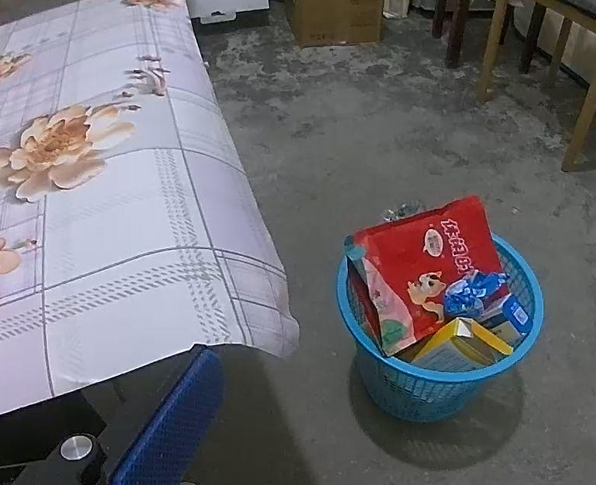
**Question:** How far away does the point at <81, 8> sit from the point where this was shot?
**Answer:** Its depth is about 547 millimeters.

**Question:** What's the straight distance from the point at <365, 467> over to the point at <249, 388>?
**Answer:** Straight line: 208 millimeters.

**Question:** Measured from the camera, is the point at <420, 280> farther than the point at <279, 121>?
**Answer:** No

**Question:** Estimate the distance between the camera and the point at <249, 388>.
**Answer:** I'd say 699 millimeters.

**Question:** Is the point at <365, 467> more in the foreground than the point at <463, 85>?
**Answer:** Yes

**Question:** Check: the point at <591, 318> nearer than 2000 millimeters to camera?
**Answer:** Yes

